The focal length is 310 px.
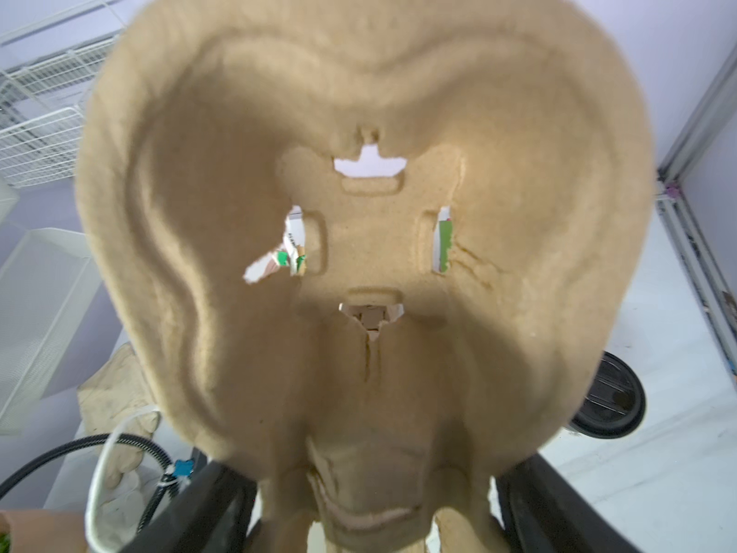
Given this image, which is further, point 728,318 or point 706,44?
point 728,318

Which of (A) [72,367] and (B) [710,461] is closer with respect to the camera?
(B) [710,461]

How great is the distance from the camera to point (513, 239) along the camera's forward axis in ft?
0.21

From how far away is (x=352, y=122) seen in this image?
5.4cm

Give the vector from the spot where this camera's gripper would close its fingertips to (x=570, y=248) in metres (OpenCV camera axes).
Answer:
(0.036, -0.053, -0.040)

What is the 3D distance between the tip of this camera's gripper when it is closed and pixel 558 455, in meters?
0.44

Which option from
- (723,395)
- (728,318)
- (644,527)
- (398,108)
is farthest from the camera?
(728,318)

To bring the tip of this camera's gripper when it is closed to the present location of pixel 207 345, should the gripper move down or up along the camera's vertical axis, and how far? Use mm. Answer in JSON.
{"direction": "up", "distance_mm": 35}

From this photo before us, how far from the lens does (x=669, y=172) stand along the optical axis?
0.55 m

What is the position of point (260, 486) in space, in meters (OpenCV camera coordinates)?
(-0.026, 0.047, 0.076)

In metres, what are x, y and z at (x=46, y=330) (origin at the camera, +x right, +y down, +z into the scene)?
(-0.632, 0.098, 0.621)

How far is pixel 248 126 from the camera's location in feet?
0.19

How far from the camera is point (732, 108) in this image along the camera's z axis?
433 millimetres

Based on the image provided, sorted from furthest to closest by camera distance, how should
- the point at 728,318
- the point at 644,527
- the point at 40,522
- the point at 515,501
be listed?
the point at 40,522
the point at 728,318
the point at 644,527
the point at 515,501

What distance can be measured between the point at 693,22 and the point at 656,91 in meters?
0.09

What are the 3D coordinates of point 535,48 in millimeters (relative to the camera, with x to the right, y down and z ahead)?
(25, -32, 45)

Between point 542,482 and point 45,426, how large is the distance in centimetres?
89.7

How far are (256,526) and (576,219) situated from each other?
96 millimetres

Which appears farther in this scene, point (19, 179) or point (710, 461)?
point (19, 179)

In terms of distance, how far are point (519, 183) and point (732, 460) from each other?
0.55 metres

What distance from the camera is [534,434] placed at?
0.223ft

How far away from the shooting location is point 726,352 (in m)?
0.42

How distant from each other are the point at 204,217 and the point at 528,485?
9.0cm

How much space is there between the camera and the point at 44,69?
1.615 feet

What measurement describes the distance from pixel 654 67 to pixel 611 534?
609mm

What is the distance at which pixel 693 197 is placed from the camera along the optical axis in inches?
20.83

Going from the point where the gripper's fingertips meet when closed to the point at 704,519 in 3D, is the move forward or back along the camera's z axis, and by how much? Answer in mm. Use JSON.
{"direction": "forward", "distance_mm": 257}
